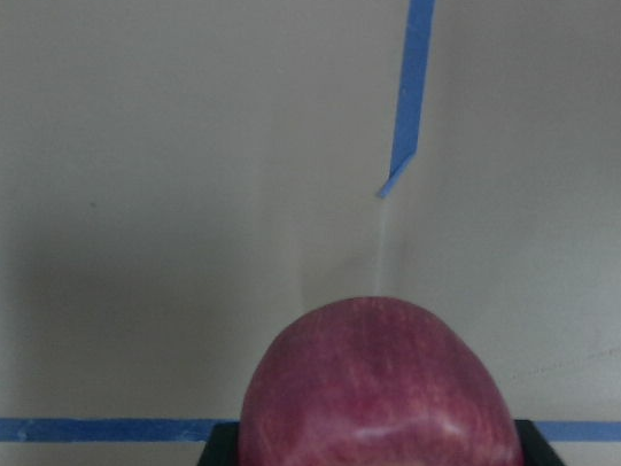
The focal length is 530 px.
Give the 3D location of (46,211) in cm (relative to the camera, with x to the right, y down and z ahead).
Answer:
(-9.5, -0.8, 19.6)

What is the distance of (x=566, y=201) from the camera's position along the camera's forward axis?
8.55 inches

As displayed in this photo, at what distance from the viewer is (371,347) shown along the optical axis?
0.408 ft

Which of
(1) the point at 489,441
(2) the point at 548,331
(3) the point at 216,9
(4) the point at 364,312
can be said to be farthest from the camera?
(2) the point at 548,331

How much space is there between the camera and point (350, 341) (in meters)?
0.127

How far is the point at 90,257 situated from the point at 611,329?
0.713 feet

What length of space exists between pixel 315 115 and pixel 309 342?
0.330 ft

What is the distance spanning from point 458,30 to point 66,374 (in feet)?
0.652

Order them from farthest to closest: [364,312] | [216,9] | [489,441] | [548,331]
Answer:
[548,331], [216,9], [364,312], [489,441]

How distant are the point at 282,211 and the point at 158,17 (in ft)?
0.265

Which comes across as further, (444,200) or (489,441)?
(444,200)

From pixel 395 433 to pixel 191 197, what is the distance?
123 millimetres

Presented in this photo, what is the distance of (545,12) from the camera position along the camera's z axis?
0.206 metres

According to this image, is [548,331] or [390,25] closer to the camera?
[390,25]

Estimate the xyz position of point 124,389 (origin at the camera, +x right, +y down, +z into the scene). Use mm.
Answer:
(-72, 61, 207)

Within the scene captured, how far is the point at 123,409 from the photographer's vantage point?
0.208 metres

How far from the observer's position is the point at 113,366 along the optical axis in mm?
206

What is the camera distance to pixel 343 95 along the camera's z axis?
202 mm

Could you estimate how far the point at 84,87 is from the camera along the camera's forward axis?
19.2 cm

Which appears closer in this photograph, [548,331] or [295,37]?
[295,37]

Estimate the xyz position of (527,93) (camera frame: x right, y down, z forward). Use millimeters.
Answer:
(86, -55, 209)

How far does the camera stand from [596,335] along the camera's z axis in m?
0.226

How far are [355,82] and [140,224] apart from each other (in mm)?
96
